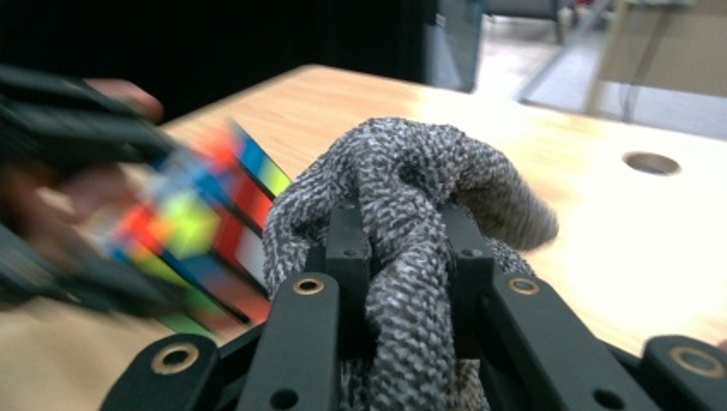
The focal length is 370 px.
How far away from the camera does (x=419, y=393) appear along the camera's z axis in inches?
2.46

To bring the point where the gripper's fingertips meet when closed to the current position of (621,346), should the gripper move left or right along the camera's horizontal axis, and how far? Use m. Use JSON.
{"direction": "right", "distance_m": 0.148}

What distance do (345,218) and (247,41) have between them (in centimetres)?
135.3

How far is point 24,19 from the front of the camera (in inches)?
29.88

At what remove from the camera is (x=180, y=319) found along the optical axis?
0.431ft

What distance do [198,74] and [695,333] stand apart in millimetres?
1237

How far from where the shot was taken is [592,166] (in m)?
0.378

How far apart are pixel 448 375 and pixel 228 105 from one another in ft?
1.924

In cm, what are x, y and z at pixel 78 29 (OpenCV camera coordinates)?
(-64.5, -39.8, 83.8)

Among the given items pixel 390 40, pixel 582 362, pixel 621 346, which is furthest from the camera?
pixel 390 40

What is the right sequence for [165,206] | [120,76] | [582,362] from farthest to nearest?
[120,76] > [165,206] > [582,362]

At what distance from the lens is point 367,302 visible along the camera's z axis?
72 millimetres

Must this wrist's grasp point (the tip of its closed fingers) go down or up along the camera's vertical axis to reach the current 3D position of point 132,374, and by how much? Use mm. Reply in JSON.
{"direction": "down", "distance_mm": 17}

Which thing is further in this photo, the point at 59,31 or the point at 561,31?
the point at 561,31

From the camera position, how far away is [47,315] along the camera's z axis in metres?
0.274

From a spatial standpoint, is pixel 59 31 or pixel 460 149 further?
pixel 59 31

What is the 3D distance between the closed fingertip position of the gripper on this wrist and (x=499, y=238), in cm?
3.7

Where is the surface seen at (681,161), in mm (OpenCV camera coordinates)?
(323, -44, 374)

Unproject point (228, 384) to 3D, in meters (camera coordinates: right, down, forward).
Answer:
(-0.023, 0.031, 0.064)

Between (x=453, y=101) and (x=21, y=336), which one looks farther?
(x=453, y=101)

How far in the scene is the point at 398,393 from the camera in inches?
2.48

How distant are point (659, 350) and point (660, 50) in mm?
1618

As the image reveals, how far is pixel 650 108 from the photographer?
134.1 cm

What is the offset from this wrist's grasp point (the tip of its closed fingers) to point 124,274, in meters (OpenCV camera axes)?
(-0.084, 0.016, 0.005)

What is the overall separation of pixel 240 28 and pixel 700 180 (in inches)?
49.65

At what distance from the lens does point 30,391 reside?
8.98 inches

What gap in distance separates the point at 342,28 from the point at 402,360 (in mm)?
1589
